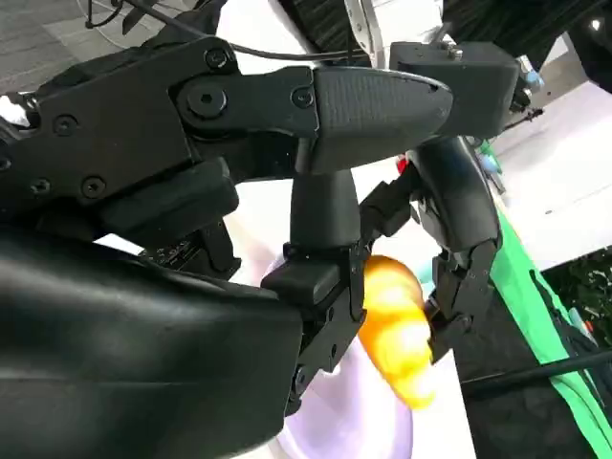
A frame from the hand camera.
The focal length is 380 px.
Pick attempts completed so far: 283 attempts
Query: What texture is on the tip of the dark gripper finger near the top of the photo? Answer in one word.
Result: Ridged
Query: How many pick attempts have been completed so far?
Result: So far, 283 pick attempts have been completed.
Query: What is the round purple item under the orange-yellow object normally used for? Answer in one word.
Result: Serving
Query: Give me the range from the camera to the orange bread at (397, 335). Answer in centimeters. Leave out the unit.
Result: 19.3
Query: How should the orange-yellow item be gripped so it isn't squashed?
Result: Gently, with light pressure.
